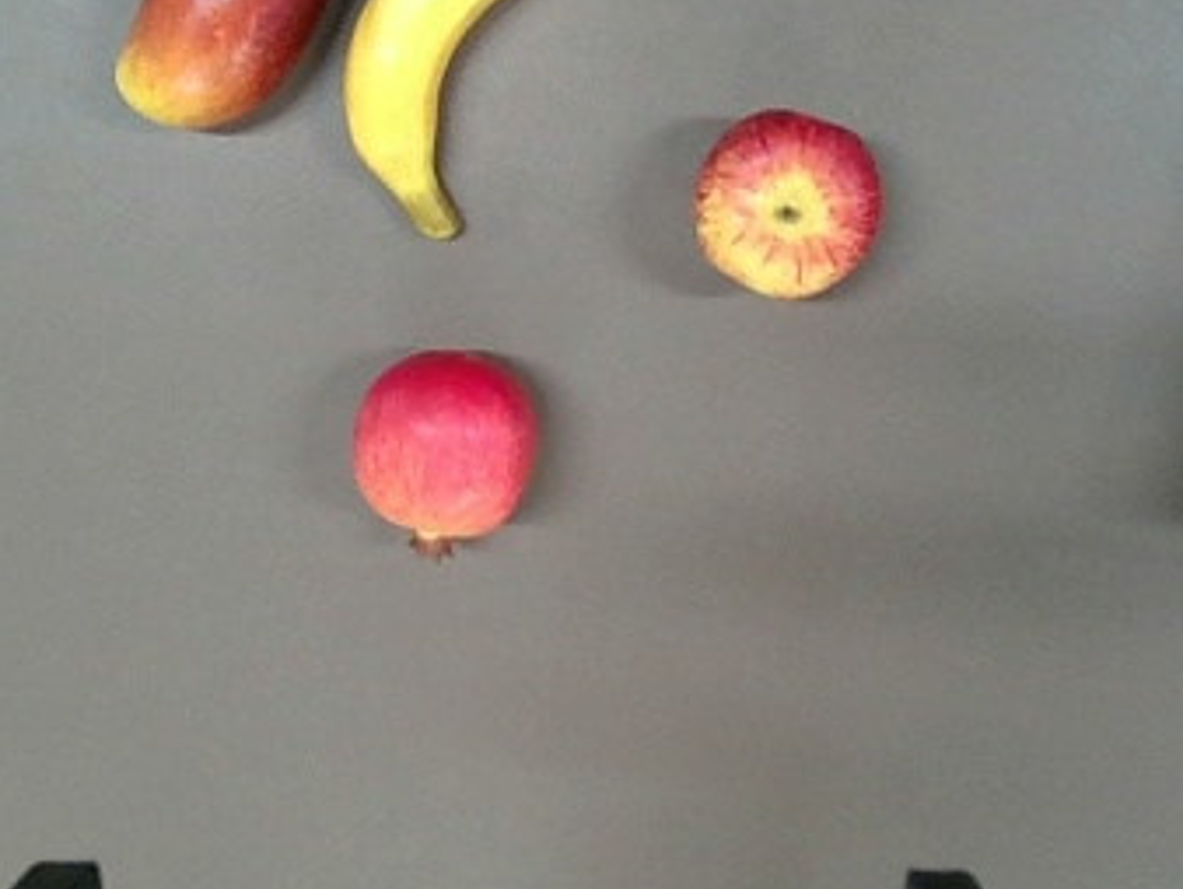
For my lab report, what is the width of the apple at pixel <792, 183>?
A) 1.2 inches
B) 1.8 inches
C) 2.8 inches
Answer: C) 2.8 inches
